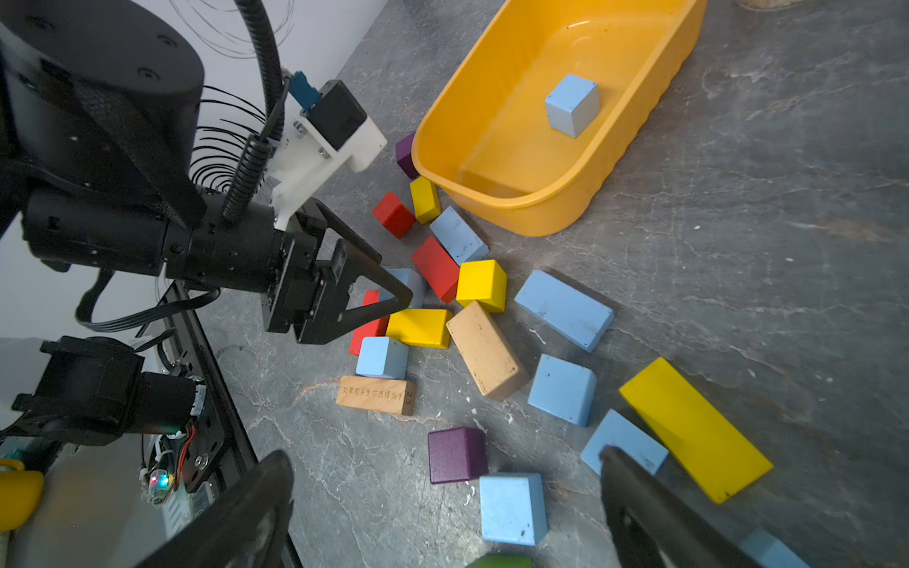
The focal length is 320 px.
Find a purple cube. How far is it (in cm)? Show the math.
Pixel: (456, 454)
Edge pixels: (429, 457), (485, 451)
Size in the image = √((485 - 429)² + (457 - 451)²) = 56 px
Physical size ≈ 3.8 cm
Distance from the camera = focal length × physical size / size in the image = 320 × 3.8 / 56 = 21.7 cm
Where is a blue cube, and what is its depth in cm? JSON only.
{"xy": [512, 509], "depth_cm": 17.5}
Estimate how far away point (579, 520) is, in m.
0.18
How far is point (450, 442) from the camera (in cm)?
20.5
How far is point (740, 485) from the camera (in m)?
0.15
